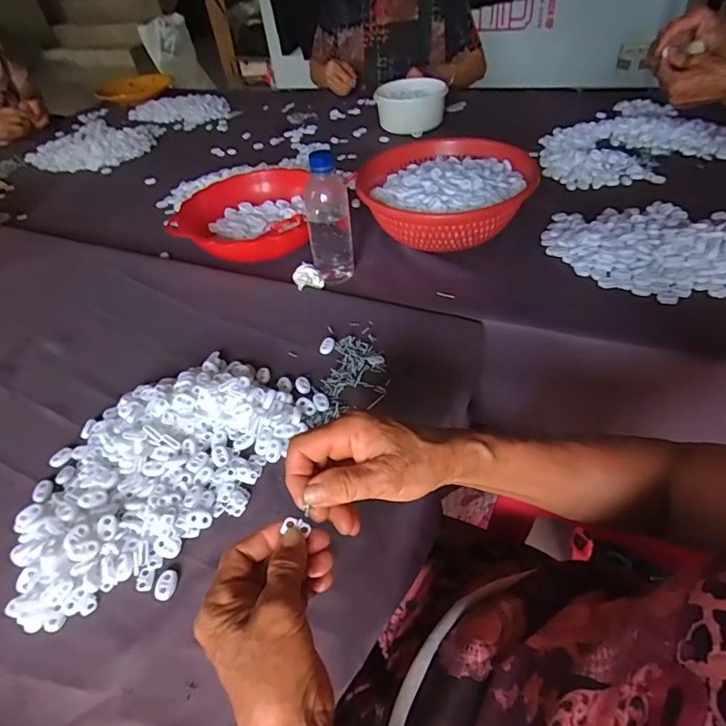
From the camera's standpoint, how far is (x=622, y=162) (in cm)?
85.2

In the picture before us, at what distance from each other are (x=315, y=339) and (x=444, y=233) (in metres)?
0.236

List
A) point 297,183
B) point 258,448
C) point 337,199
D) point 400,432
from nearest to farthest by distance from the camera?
point 400,432 → point 258,448 → point 337,199 → point 297,183

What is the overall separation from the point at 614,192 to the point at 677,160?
0.162 meters

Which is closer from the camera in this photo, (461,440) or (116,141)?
(461,440)

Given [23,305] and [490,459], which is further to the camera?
[23,305]

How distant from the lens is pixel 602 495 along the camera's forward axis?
35.8 centimetres

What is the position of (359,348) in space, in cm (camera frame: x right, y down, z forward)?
(-0.4, -1.8, 57.1)

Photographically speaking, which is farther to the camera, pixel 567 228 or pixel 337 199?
pixel 567 228

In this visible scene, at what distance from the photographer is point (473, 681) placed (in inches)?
12.13

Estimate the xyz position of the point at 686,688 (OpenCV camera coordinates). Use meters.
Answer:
(0.136, 0.137, 0.202)

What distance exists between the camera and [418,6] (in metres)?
1.301

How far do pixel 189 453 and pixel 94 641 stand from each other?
0.167 metres

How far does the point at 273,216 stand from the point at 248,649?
2.297 feet

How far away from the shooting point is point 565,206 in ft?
2.568

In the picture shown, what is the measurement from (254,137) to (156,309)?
710 millimetres

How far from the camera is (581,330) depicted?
0.585 m

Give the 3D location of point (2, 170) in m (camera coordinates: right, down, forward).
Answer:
(-0.893, -0.478, 1.194)

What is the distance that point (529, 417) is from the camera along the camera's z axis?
0.699 m

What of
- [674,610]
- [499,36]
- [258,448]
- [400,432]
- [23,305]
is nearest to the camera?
[674,610]

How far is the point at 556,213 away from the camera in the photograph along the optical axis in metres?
0.768

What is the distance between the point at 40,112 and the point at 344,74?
34.59 inches

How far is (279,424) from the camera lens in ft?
1.589
